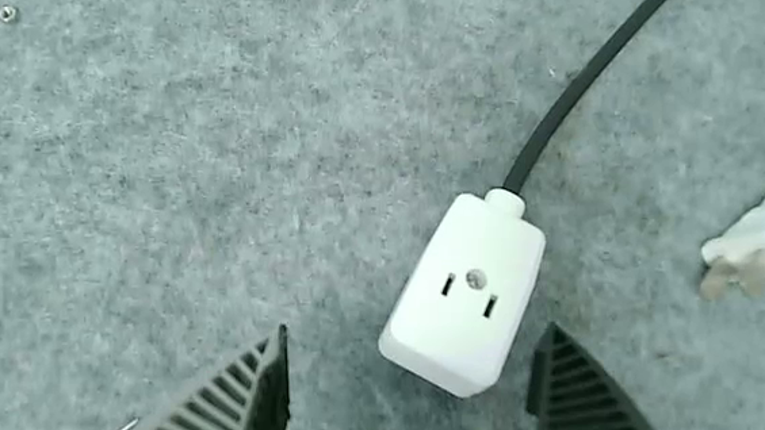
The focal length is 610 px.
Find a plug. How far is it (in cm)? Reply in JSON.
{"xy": [452, 325], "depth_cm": 15.1}
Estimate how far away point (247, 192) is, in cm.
18.1
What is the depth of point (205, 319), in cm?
17.0
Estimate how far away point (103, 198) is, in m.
0.177
